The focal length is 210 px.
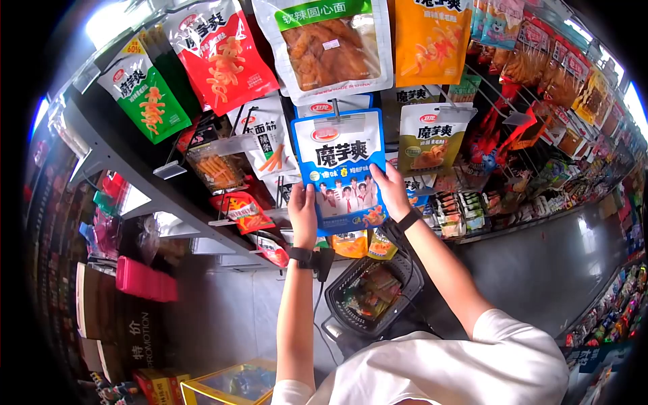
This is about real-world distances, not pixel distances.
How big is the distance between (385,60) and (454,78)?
16.5cm

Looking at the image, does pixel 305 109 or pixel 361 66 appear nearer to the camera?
pixel 361 66

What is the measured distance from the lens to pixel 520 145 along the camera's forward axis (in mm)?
637

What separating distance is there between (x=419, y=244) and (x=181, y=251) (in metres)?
2.206

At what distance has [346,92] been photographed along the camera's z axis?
12.40 inches

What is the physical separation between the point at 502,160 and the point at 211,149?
37.44 inches

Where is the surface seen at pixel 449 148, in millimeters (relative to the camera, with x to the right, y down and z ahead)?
(267, -164, 463)

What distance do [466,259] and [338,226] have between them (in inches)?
56.83

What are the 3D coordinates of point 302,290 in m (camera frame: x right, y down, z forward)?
(-0.075, 0.140, 0.350)

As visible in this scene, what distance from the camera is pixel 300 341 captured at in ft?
0.980

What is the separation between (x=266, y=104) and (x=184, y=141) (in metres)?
0.254

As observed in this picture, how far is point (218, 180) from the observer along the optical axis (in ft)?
1.742

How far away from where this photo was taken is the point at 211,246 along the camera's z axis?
1.151 metres

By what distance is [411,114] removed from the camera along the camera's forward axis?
0.372 m

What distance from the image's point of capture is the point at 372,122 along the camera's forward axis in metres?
0.367

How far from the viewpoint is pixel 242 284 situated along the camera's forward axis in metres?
1.541

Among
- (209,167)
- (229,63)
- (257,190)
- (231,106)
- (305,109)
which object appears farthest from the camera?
(257,190)

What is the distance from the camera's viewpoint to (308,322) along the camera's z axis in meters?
0.339

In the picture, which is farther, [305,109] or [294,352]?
[305,109]

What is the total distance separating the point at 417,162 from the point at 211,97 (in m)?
0.499

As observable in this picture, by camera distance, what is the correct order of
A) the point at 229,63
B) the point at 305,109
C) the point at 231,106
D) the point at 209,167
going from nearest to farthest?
the point at 229,63 → the point at 231,106 → the point at 305,109 → the point at 209,167

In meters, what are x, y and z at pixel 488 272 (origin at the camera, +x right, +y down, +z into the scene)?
(1.171, 0.485, 1.337)
